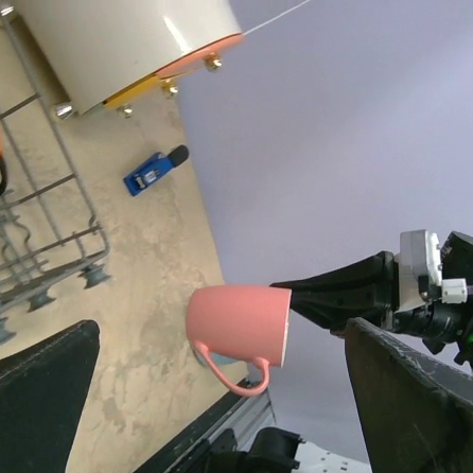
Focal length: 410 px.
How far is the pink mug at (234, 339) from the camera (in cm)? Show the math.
Physical span ~ 10.3 cm
Edges: (188, 336), (285, 343)
Span in the image = sqrt((285 - 188)**2 + (343 - 336)**2) = 97 px
Depth = focal length * physical span / span in the image = 410 * 10.3 / 97 = 43.5 cm
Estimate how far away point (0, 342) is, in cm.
30.8
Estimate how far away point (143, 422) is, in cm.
54.7
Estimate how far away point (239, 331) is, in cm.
41.0
